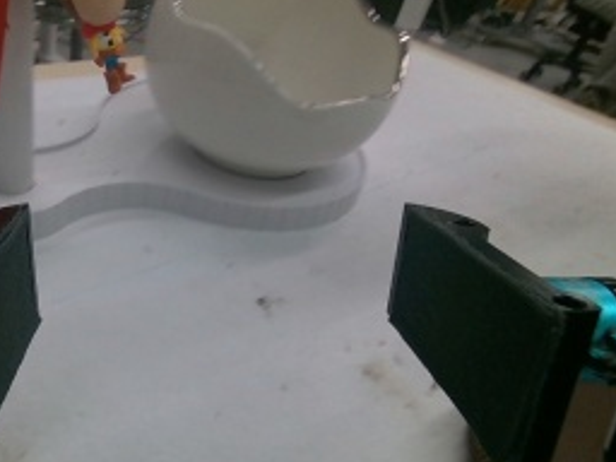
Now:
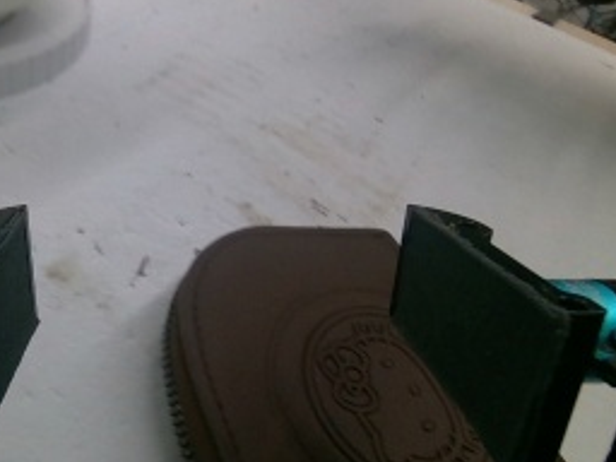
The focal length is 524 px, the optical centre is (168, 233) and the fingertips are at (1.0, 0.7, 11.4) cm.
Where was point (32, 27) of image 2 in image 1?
[325, 179]
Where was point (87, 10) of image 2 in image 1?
[362, 168]
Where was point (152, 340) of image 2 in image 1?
[456, 442]
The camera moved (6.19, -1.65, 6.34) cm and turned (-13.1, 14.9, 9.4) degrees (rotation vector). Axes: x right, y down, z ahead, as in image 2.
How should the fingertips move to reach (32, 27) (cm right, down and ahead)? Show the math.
Match in image 1: (325, 179)
Lens distortion: small
With the camera's turn undone = (325, 179) rotated by (13.1, -14.9, -9.4) degrees = (168, 43)
Shift in x = 168 - 32 = 136 px
Pixels from centre = 168 - 168 = 0 px
Depth = (focal length × move right - pixels from centre × move ahead) / shift = (524 × 6.19 - 0 × 6.34) / 136 = (3243.56 - 0) / 136 = 3243.56 / 136 = 23.8 cm
Right of the camera = (x - centre x) × depth / focal length = (32 - 168) × 23.8 / 524 = -6.2 cm
Down from the camera = (y - centre y) × depth / focal length = (27 - 233) × 23.8 / 524 = -9.4 cm
Offset = (right, down, depth) - fingertips = (-6.2, -9.4, 23.8) - (1.0, 0.7, 11.4) = (-7.2, -10.1, 12.4) cm
If I closed now, would that point be between the fingertips? no
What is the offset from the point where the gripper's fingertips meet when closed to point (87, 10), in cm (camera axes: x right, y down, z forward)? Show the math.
Match in image 1: (362, 168)
Lens distortion: small
With the camera's turn undone = (362, 168) rotated by (13.1, -14.9, -9.4) degrees = (202, 27)
Shift in x = 202 - 87 = 115 px
Pixels from centre = 202 - 168 = 34 px
Depth = (focal length × move right - pixels from centre × move ahead) / shift = (524 × 6.19 - 34 × 6.34) / 115 = (3243.56 - 215.56) / 115 = 3028 / 115 = 26.3 cm
Right of the camera = (x - centre x) × depth / focal length = (87 - 168) × 26.3 / 524 = -4.1 cm
Down from the camera = (y - centre y) × depth / focal length = (10 - 233) × 26.3 / 524 = -11.2 cm
Offset = (right, down, depth) - fingertips = (-4.1, -11.2, 26.3) - (1.0, 0.7, 11.4) = (-5.1, -11.9, 14.9) cm
If I closed now, would that point be between the fingertips? no
